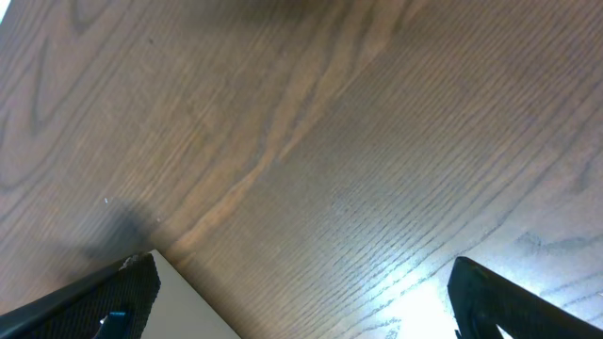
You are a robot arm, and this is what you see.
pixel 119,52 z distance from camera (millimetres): 311
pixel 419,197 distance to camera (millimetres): 253
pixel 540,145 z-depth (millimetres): 224
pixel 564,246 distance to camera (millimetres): 230
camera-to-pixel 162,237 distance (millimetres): 332
